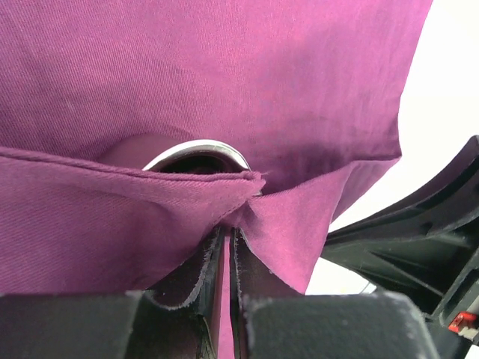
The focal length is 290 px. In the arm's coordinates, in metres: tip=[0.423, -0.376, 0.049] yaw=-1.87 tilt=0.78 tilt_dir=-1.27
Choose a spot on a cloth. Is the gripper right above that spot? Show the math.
Cloth: pixel (295, 82)
Going straight down, the gripper lands at: (198, 208)
Offset right in the image ≈ 0.074 m
Offset up in the image ≈ 0.065 m
Image right, in the arm's axes = (cos(yaw), sin(yaw)) = (cos(-1.87), sin(-1.87)) = (-0.295, -0.956)
Image up, in the arm's axes = (-sin(yaw), cos(yaw)) = (0.956, -0.295)
Move = offset right × image right + offset up × image up = 0.074 × (-0.295, -0.956) + 0.065 × (0.956, -0.295) = (0.040, -0.090) m
New position = tip + move = (0.423, -0.376) + (0.040, -0.090) = (0.463, -0.466) m
Distance to move = √(0.040² + (-0.090)²) = 0.098 m
Lined up (within 0.02 m)? 0.098 ≥ 0.02, so no
